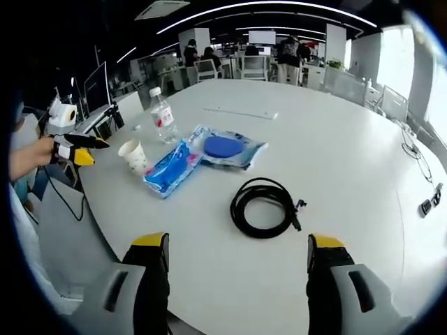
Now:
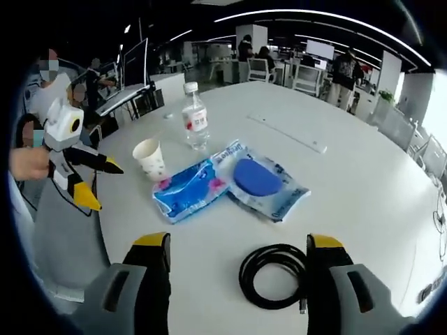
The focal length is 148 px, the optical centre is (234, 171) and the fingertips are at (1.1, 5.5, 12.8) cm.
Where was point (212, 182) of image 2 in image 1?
[188, 158]
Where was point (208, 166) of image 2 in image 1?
[182, 145]
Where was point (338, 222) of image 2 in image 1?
[299, 161]
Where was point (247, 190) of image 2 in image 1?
[217, 156]
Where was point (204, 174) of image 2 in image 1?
[180, 153]
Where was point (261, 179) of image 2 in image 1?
[226, 145]
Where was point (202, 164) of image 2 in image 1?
[177, 147]
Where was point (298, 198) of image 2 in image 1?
[258, 149]
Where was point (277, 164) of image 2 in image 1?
[236, 133]
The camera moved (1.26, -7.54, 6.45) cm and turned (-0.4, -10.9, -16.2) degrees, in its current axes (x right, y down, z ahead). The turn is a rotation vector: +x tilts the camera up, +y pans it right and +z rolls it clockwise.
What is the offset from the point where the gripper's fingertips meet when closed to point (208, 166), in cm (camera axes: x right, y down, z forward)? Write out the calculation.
Same point in image 1: (182, 145)
Lens distortion: too large to triangulate
Estimated depth ≈ 27.4 cm
Right of the camera = (x - centre x) * depth / focal length = (208 - 234) * 27.4 / 148 = -4.8 cm
Down from the camera = (y - centre y) * depth / focal length = (166 - 171) * 27.4 / 148 = -0.9 cm
From the fingertips = (right, down, depth) - fingertips = (-4.8, -0.9, 27.4) - (1.1, 5.5, 12.8) = (-5.9, -6.4, 14.6) cm
Between the fingers? no
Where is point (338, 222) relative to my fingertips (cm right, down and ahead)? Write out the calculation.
Same point in image 1: (299, 161)
Lens distortion: too large to triangulate
Estimated depth ≈ 22.4 cm
Right of the camera ≈ 20.3 cm
Down from the camera ≈ 10.2 cm
From the fingertips = (right, down, depth) - fingertips = (20.3, 10.2, 22.4) - (1.1, 5.5, 12.8) = (19.2, 4.7, 9.6) cm
Between the fingers? no
